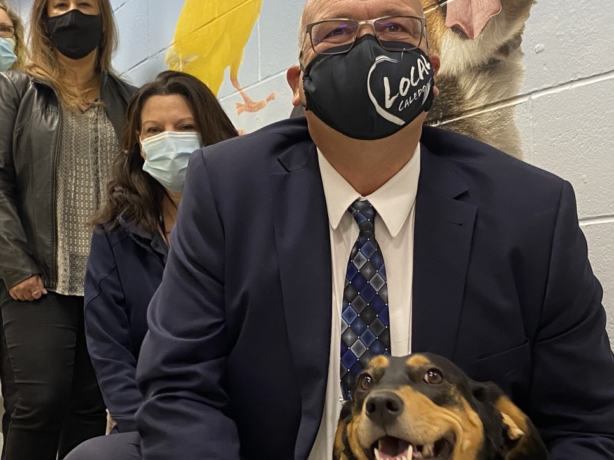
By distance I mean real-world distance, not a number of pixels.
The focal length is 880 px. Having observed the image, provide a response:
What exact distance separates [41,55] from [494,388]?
178cm

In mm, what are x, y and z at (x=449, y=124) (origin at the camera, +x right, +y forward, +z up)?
(267, 1710, 200)

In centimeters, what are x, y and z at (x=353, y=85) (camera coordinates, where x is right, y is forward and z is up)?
(6, 119, 19)

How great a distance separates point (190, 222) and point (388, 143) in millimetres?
299

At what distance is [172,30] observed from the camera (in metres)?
2.60

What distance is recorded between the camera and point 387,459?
0.92 metres

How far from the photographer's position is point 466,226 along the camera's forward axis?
1.19 meters

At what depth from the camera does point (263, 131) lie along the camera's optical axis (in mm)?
1340

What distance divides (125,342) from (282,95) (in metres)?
0.68

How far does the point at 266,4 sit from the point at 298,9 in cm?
14

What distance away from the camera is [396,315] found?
120 centimetres

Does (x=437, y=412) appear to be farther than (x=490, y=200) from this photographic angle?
No

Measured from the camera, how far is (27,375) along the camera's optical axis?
7.11 feet

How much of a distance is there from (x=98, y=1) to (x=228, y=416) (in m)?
1.52

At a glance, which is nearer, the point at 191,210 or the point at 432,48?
the point at 191,210

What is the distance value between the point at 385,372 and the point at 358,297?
0.23 metres

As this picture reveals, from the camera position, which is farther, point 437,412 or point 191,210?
point 191,210

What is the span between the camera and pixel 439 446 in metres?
0.93

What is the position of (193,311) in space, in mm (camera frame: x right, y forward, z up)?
(-157, 1204, -112)

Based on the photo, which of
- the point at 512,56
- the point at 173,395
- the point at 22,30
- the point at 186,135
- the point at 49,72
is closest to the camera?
the point at 173,395

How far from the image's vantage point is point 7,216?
88.3 inches

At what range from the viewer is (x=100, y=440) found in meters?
1.25

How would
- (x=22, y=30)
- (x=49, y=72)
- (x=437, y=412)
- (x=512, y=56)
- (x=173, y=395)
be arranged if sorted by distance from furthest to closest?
(x=22, y=30)
(x=49, y=72)
(x=512, y=56)
(x=173, y=395)
(x=437, y=412)
